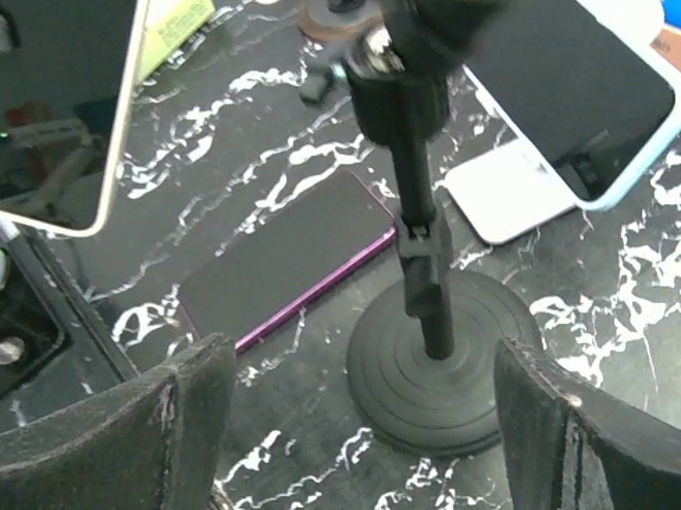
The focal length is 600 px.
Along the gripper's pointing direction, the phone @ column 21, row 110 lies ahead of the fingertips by 12.5 cm.
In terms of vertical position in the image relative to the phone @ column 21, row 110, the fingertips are further down.
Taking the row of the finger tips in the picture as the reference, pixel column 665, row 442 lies below it.
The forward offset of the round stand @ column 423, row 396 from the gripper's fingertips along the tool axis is 7.9 cm.
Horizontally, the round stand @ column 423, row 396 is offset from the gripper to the right.
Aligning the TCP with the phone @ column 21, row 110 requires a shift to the left.
